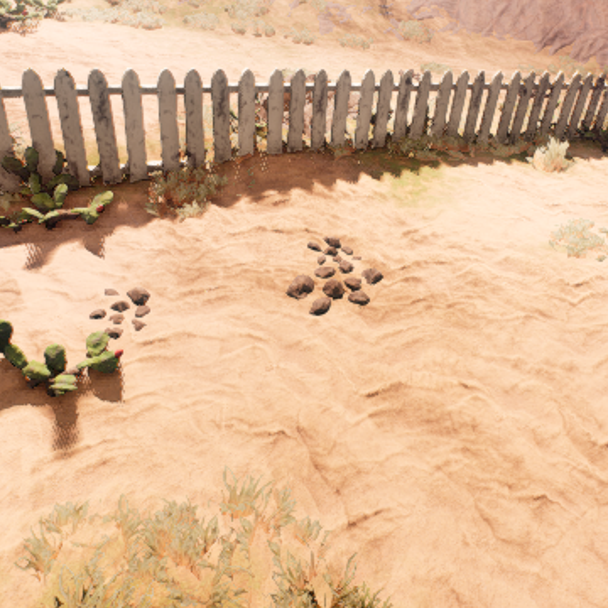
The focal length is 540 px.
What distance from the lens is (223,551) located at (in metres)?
2.35

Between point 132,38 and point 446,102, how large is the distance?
5775 mm

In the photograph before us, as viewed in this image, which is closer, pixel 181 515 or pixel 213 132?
pixel 181 515

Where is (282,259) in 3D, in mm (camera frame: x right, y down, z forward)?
(-148, -389, 4417)

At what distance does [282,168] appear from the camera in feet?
17.3

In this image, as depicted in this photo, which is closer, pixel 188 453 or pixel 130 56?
pixel 188 453

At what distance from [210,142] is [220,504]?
12.7 feet

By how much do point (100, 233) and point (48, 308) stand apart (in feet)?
3.10

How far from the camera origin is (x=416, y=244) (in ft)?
15.3

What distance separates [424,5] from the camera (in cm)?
1165

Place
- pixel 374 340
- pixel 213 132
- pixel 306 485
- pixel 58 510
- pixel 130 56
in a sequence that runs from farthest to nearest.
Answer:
1. pixel 130 56
2. pixel 213 132
3. pixel 374 340
4. pixel 306 485
5. pixel 58 510

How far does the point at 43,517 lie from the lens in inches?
103

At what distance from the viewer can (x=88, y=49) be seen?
7945mm

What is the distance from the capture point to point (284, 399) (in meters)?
3.22

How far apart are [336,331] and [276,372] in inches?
22.1

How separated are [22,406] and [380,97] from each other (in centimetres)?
426

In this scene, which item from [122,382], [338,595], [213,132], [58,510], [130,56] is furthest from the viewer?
[130,56]

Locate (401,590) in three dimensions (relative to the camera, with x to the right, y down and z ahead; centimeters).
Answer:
(43, 119, 243)

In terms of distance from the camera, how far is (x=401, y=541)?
262 cm

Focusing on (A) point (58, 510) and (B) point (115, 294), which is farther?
(B) point (115, 294)

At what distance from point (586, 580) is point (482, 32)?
12314 mm

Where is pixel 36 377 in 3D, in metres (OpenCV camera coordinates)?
(-1.37, 0.35, 3.11)

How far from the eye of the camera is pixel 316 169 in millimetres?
5369
